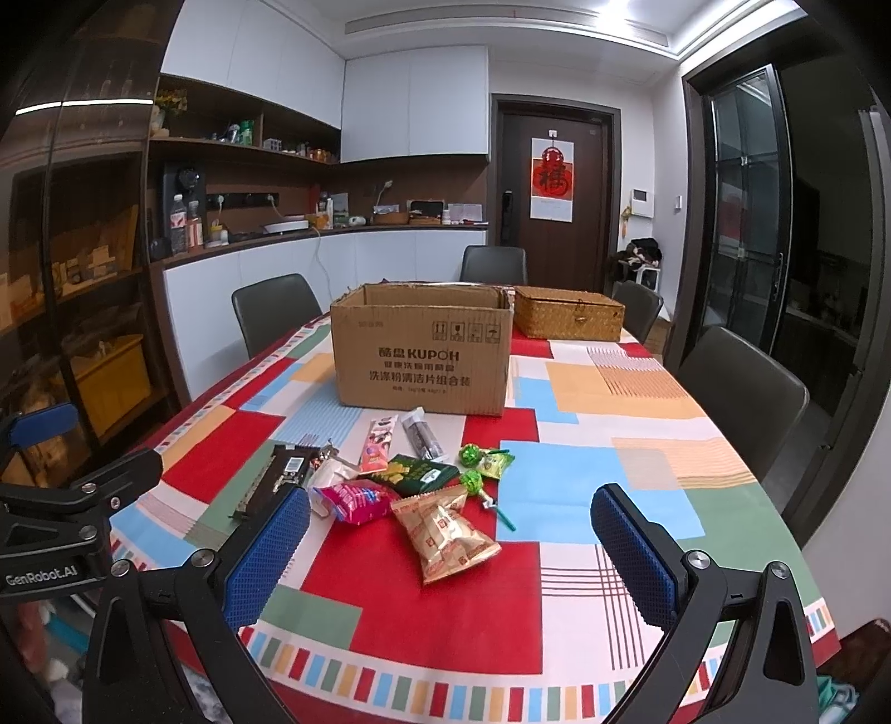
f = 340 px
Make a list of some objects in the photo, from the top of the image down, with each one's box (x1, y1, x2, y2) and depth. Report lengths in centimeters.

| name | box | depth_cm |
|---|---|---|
| plastic bottle | [170, 194, 187, 255] | 79.1 |
| plastic bottle | [187, 200, 203, 251] | 89.6 |
| brown wicker box | [373, 211, 409, 226] | 218.3 |
| gray chair | [460, 246, 528, 285] | 191.5 |
| gray chair | [232, 274, 321, 358] | 100.3 |
| gray chair | [613, 281, 664, 344] | 89.1 |
| cardboard box | [331, 283, 513, 415] | 42.4 |
| brown wicker box | [515, 286, 624, 341] | 74.6 |
| clear plastic tube | [402, 407, 447, 462] | 40.5 |
| pink snack package | [359, 415, 399, 474] | 36.2 |
| green lollipop | [459, 444, 484, 468] | 36.5 |
| dark green snack package | [362, 454, 459, 497] | 31.9 |
| green lollipop | [459, 470, 516, 531] | 32.2 |
| pink snack package | [316, 481, 400, 525] | 27.6 |
| gold snack bag | [391, 486, 501, 585] | 24.7 |

